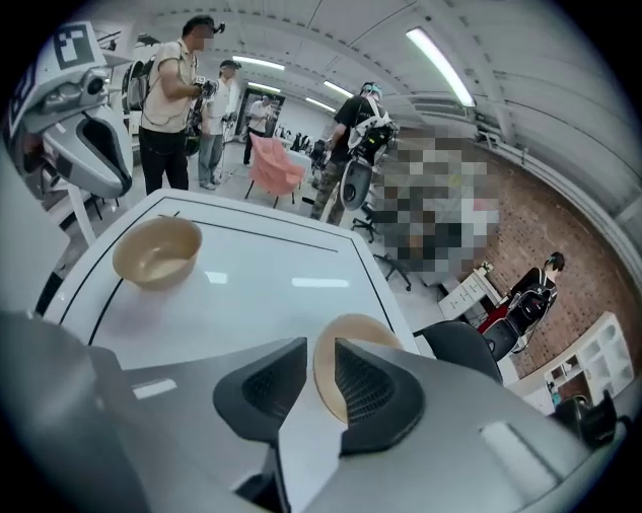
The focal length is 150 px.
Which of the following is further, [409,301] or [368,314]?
[409,301]

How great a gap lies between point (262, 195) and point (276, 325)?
2536 mm

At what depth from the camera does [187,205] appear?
280 mm

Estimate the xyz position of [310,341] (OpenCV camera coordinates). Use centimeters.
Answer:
(-1.3, 11.2, 18.6)

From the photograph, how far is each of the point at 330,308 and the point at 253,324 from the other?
0.12 meters

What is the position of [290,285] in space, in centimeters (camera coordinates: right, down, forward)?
(-4.9, 4.7, 24.2)

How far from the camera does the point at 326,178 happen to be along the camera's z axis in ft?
4.45

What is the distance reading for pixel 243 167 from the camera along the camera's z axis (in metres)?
2.98

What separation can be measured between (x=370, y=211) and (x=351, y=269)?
2.31 metres

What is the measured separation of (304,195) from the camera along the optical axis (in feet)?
9.70

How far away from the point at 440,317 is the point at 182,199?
266.6 centimetres

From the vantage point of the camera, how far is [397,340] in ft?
0.56

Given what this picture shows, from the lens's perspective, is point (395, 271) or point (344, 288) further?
point (395, 271)

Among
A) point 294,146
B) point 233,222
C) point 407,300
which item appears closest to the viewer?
point 233,222

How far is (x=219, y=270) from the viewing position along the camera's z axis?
0.21 m

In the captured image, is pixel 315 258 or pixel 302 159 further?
pixel 302 159

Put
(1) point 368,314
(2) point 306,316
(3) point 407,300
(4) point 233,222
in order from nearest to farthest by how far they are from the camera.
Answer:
(2) point 306,316 → (1) point 368,314 → (4) point 233,222 → (3) point 407,300

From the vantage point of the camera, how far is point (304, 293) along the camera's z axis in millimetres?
242

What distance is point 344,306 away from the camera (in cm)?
25.1

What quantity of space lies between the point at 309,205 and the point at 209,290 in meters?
2.00

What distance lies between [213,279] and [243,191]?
98.83 inches

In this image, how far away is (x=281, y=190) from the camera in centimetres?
187.4

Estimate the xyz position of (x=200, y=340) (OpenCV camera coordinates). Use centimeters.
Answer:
(-13.5, 9.3, 13.2)
